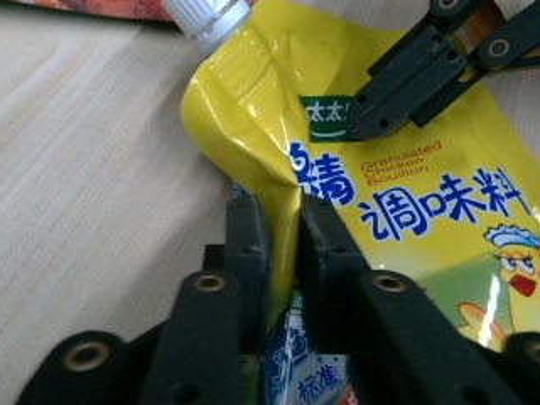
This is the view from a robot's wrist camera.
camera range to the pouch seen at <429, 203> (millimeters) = 109
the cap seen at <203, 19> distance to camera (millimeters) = 91
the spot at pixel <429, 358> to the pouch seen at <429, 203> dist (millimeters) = 65
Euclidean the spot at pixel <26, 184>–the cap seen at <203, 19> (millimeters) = 67
